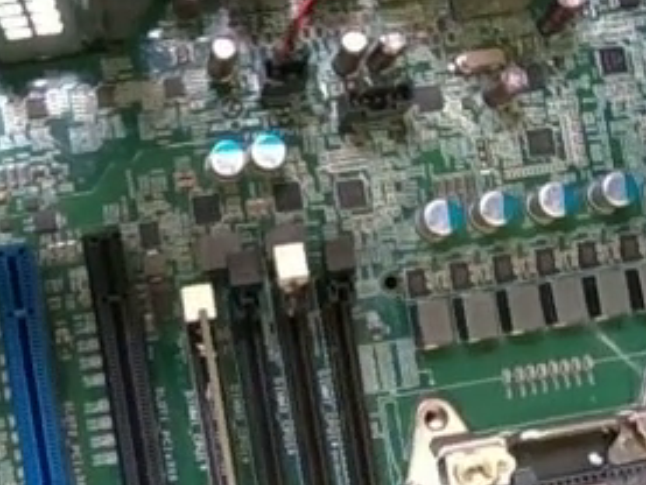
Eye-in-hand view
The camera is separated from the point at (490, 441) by 208 mm.
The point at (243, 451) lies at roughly 203 mm from the camera.
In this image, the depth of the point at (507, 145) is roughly 224 mm.
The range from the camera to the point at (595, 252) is 223 mm.
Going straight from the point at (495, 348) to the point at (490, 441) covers 22 mm.
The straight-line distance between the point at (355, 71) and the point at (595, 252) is 70 mm.
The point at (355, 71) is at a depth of 219 mm.
